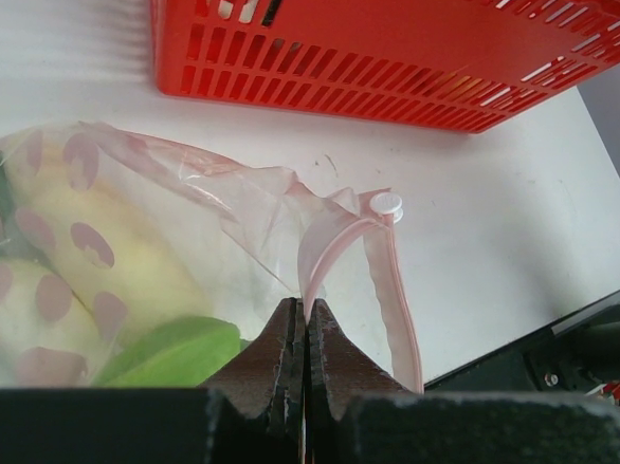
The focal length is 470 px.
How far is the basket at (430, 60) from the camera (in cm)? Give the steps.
Real size: about 40.2 cm
Edge pixels: (156, 63), (616, 63)
Size in the image = 616 - 156 = 460 px
Depth = focal length * real size / size in the image = 470 * 40.2 / 460 = 41.1 cm
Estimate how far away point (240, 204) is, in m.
0.339
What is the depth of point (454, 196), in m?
0.524
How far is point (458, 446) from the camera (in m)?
0.032
